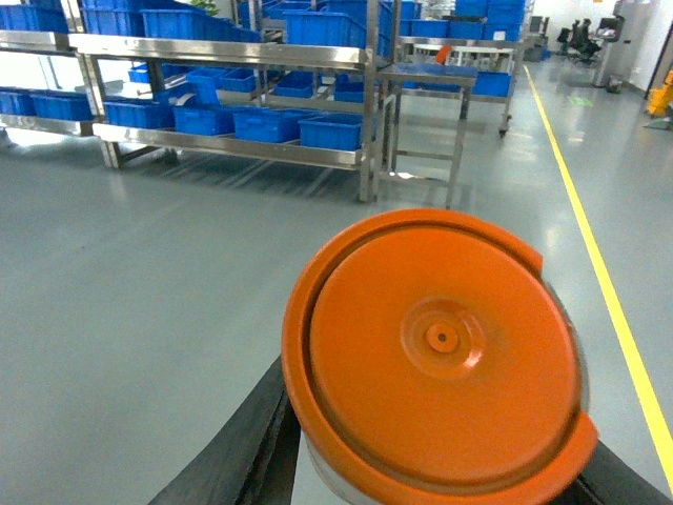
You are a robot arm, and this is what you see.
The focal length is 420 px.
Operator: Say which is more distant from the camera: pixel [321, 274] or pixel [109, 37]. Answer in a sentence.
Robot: Pixel [109, 37] sits farther back.
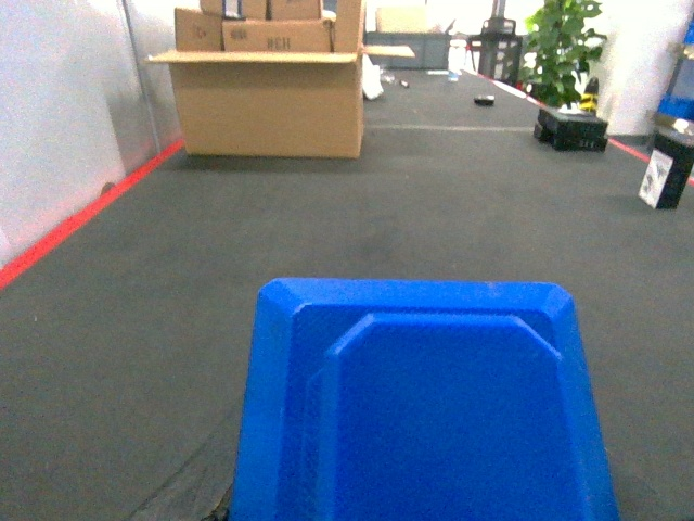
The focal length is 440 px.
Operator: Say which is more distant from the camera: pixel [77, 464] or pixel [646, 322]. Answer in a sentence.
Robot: Pixel [646, 322] sits farther back.
